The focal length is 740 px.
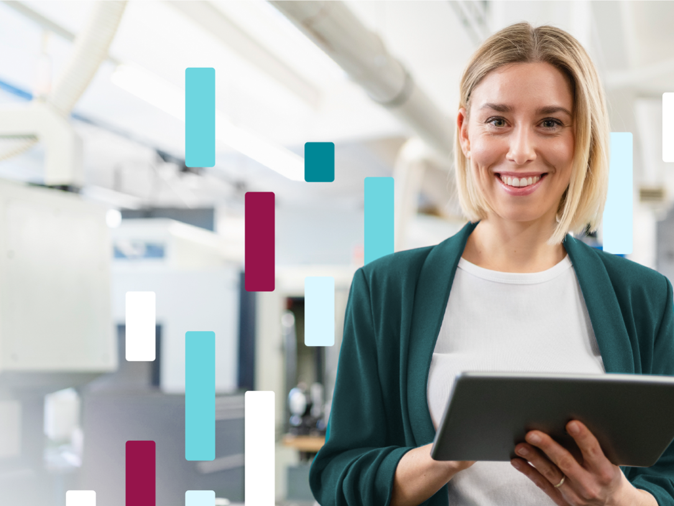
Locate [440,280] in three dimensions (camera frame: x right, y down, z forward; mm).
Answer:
(148, 39, 1051)

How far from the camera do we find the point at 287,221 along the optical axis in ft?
29.5

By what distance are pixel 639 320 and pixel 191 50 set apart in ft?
14.2

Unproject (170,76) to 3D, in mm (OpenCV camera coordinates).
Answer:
(-1112, -1175, 5028)

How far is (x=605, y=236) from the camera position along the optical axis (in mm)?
2121

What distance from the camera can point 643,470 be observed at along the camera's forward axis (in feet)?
3.44

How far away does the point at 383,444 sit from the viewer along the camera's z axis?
1.04 meters

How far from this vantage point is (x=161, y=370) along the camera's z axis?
4.71 meters

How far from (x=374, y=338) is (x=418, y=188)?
445 cm

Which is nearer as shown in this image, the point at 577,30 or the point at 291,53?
the point at 577,30

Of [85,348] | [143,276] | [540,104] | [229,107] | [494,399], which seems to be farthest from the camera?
[229,107]

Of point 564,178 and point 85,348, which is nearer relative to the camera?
point 564,178

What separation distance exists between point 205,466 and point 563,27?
2.20m

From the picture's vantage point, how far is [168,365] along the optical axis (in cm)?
470

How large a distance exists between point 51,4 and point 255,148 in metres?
1.34

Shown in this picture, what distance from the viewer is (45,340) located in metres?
1.84

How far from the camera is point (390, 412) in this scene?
3.43ft

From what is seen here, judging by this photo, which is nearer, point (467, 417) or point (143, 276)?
point (467, 417)

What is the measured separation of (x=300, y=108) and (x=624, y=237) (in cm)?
413

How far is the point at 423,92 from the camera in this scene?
368 cm

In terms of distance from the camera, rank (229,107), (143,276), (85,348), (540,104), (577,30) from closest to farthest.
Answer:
(540,104) → (85,348) → (577,30) → (143,276) → (229,107)

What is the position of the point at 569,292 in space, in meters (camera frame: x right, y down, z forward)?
(0.33, 0.06, 1.05)

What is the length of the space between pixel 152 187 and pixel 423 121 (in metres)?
4.98
